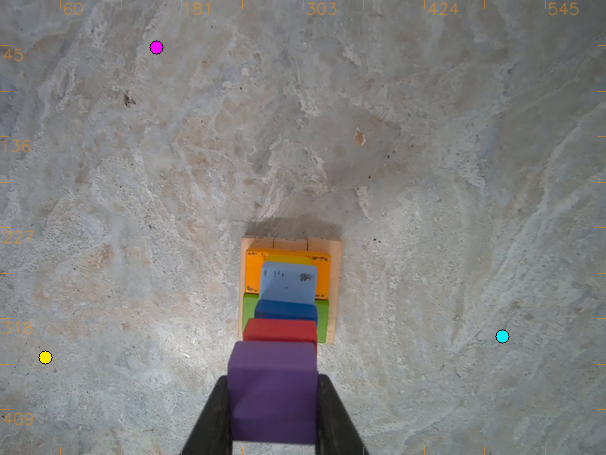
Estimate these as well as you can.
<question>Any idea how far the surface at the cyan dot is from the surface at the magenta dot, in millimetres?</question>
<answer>Straight line: 332 millimeters.</answer>
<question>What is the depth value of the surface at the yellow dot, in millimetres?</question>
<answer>205 millimeters.</answer>
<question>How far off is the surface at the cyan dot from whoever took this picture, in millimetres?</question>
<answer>I'd estimate 211 millimeters.</answer>
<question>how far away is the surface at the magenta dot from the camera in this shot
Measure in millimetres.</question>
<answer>I'd estimate 185 millimeters.</answer>
